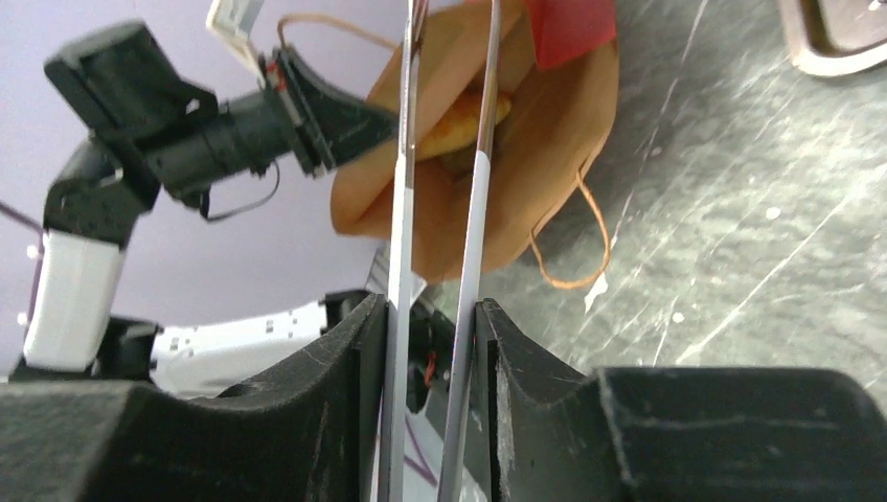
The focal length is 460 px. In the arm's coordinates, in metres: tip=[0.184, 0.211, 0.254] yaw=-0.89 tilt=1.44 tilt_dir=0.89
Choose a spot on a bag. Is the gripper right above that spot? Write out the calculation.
Bag: pixel (549, 138)
Spot straight below the gripper: (787, 378)
Gap right in the picture ~ -0.117 m
Gap up in the picture ~ 0.239 m
Picture right, in the arm's axes = (cos(yaw), sin(yaw)) = (cos(-0.89), sin(-0.89)) = (0.629, -0.777)
Picture up, in the arm's axes = (-sin(yaw), cos(yaw)) = (0.777, 0.629)
Move = gap right * picture right + gap up * picture up = -0.117 * (0.629, -0.777) + 0.239 * (0.777, 0.629) = (0.112, 0.241) m
Target = tip + move = (0.184, 0.211) + (0.112, 0.241) = (0.296, 0.452) m
Distance to move = sqrt(0.112**2 + 0.241**2) = 0.266 m
Lined up (within 0.02 m)? 0.266 >= 0.02, so no
